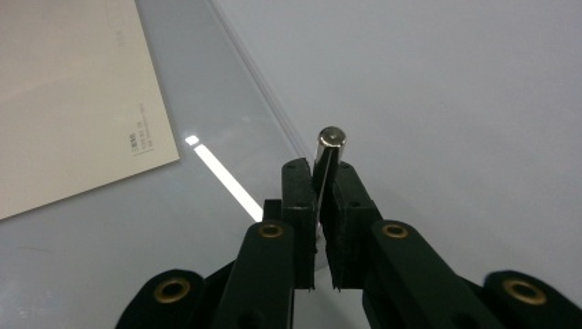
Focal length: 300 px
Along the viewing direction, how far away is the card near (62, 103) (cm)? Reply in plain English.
In camera coordinates, the card near (62, 103) has a depth of 15.7cm.
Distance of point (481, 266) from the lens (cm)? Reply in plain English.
The range from the camera to point (481, 266) is 11.6cm.
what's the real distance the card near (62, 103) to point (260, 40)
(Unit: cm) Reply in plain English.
In the real scene, the card near (62, 103) and point (260, 40) are separated by 11.4cm, point to point.
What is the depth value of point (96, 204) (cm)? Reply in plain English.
Measured from the camera, point (96, 204) is 12.8cm away.
